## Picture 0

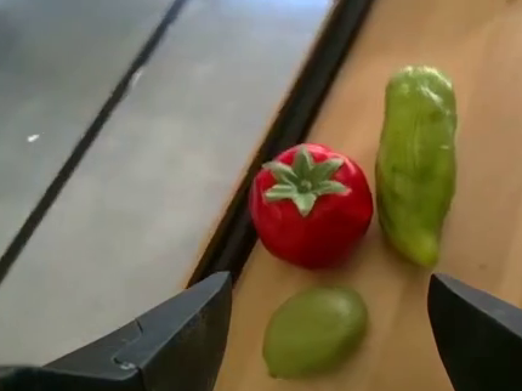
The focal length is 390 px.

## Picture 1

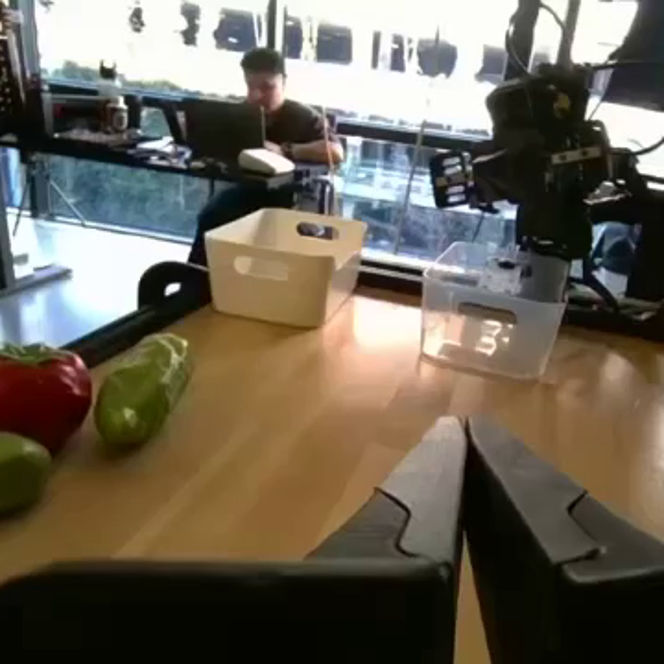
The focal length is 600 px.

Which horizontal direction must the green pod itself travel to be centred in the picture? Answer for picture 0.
left
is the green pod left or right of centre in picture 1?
left
